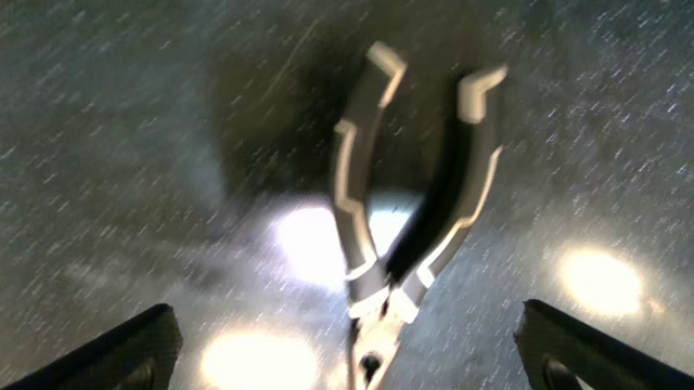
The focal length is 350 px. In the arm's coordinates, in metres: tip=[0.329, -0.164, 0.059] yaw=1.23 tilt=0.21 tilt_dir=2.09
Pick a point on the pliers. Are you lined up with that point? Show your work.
Pliers: at (375, 287)
Where the gripper would land: (331, 249)
Error right in the picture ≈ 0.016 m
Error up in the picture ≈ -0.011 m
Picture right, in the arm's axes = (cos(yaw), sin(yaw)) = (cos(1.23), sin(1.23)) = (0.334, 0.942)
Picture up, in the arm's axes = (-sin(yaw), cos(yaw)) = (-0.942, 0.334)
Move = error right · picture right + error up · picture up = 0.016 · (0.334, 0.942) + (-0.011) · (-0.942, 0.334) = (0.016, 0.011) m
Goal = tip + move = (0.329, -0.164) + (0.016, 0.011) = (0.345, -0.153) m
Distance to move = √(0.016² + 0.011²) = 0.019 m
Lined up (within 0.02 m)? 0.019 < 0.02, so yes
